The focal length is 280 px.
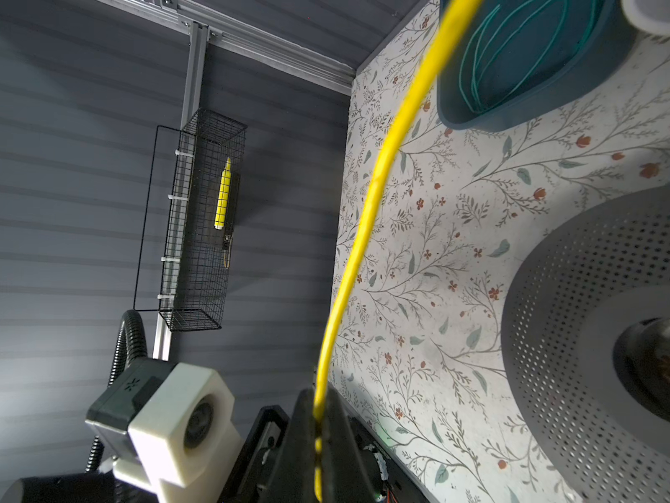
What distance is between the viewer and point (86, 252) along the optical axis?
1.753 feet

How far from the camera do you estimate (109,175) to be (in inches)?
21.46

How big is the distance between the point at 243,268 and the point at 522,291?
1.873 feet

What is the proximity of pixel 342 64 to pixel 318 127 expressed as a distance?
164mm

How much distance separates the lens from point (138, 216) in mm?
570

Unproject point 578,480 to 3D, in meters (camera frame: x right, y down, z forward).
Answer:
(0.163, 0.143, 0.202)

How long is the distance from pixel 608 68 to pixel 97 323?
2.689 feet

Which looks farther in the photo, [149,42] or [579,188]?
[149,42]

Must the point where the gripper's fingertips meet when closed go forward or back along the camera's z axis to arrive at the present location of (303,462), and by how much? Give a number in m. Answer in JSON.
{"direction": "back", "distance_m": 0.031}

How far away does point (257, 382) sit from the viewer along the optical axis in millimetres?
698

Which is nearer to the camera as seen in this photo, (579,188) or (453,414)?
(579,188)

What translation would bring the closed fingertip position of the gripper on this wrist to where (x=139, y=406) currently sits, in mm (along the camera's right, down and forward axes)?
(-70, 8, 12)

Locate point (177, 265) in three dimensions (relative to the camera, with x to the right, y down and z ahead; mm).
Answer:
(-339, 27, 587)

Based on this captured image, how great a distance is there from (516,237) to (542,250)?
93 mm

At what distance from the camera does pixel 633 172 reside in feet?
0.790

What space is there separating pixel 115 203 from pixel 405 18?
67.4 cm

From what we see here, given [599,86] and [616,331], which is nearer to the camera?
[616,331]

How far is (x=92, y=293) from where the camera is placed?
1.777 ft

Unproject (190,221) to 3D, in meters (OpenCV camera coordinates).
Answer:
(-0.321, -0.062, 0.606)

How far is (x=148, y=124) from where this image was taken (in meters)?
0.571

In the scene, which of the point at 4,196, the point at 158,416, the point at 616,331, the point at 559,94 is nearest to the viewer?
the point at 158,416

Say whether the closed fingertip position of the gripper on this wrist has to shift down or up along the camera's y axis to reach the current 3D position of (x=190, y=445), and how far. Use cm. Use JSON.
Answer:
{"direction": "down", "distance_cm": 2.7}

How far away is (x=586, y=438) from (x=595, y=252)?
0.117 m

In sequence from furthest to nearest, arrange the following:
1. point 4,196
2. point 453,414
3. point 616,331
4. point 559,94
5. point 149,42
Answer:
point 149,42 → point 4,196 → point 453,414 → point 559,94 → point 616,331

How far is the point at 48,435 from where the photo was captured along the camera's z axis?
0.521m

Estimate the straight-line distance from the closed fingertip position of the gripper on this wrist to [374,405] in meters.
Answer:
0.476

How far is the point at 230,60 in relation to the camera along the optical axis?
2.099ft
